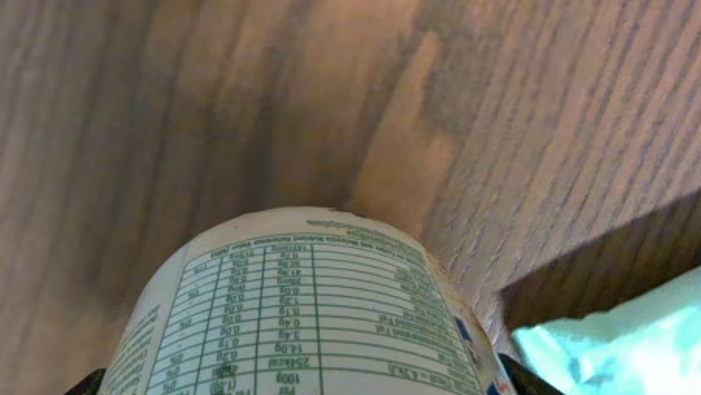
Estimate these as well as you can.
> Let me know the depth of point 486,51.
Around 12.5 cm.
> For this image, determine the depth of the white round container at 315,352.
Around 6.4 cm.
> In this picture, how far from the camera is point 431,239?
Around 12.6 cm.
> Tell me how far into the scene point 213,386 sits, measured from the camera.
Around 6.1 cm.
> Tell me the distance from the viewpoint to point 331,62.
Around 13.0 cm.
